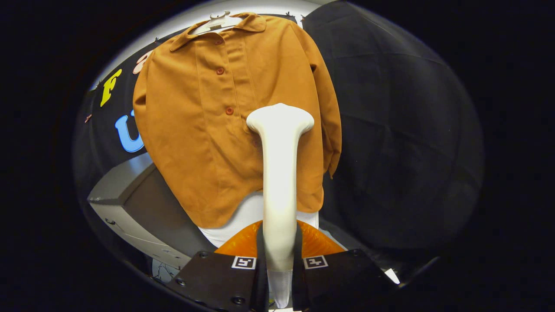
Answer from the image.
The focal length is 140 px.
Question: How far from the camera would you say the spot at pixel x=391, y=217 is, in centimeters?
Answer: Roughly 44.3 centimeters from the viewpoint.

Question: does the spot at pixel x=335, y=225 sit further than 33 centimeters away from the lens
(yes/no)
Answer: Yes.

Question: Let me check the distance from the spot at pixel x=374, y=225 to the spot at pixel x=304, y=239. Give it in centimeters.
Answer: That's roughly 70.0 centimeters.

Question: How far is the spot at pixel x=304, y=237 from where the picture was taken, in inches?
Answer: 3.9 inches.

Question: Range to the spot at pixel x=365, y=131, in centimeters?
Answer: 53.1 centimeters, roughly.

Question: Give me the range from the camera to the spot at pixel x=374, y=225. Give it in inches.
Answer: 20.8 inches from the camera.

